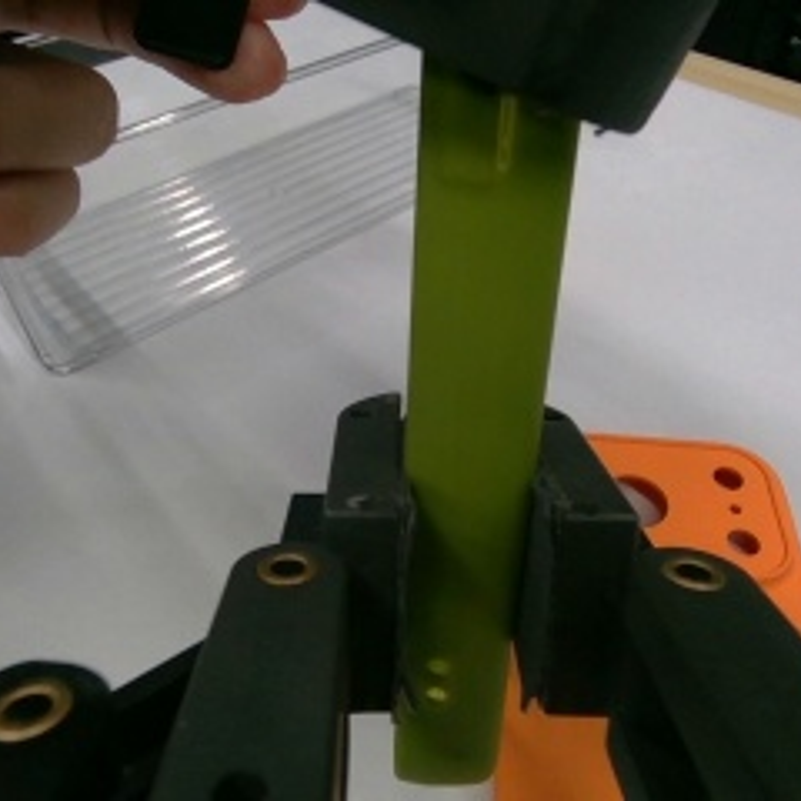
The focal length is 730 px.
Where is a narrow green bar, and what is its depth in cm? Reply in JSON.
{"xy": [525, 185], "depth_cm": 7.1}
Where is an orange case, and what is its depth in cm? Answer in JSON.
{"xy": [712, 492], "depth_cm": 18.9}
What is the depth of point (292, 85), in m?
0.417
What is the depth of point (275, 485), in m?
0.214
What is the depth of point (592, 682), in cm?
7.6
